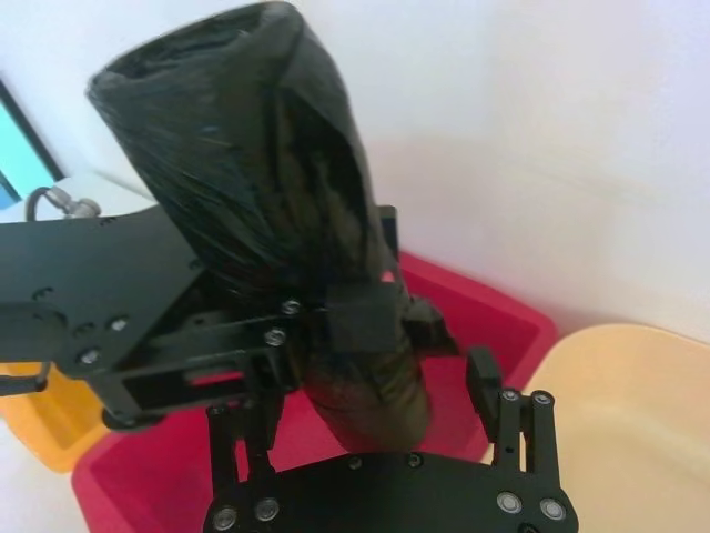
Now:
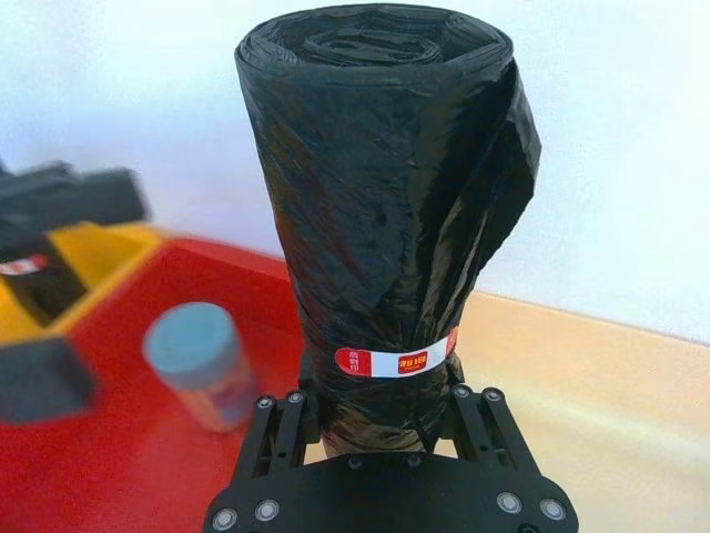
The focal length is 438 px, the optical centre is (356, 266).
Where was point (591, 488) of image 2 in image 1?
out of view
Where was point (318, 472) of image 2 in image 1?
on the gripper
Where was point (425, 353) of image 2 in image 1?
moved
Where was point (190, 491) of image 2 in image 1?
hidden
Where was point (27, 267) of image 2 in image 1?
hidden
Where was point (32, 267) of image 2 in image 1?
hidden
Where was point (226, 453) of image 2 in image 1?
hidden
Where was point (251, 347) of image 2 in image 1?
hidden
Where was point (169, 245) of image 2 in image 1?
hidden
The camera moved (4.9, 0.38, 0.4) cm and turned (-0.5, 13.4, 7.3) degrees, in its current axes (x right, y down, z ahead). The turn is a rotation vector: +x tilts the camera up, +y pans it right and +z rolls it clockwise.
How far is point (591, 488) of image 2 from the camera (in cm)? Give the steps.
Same point in image 1: out of view, so can't triangulate
Depth by eye: about 25.1 cm
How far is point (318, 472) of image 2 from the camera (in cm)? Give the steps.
Same point in image 1: it moves with the camera, so can't triangulate
Depth by eye: about 11.0 cm
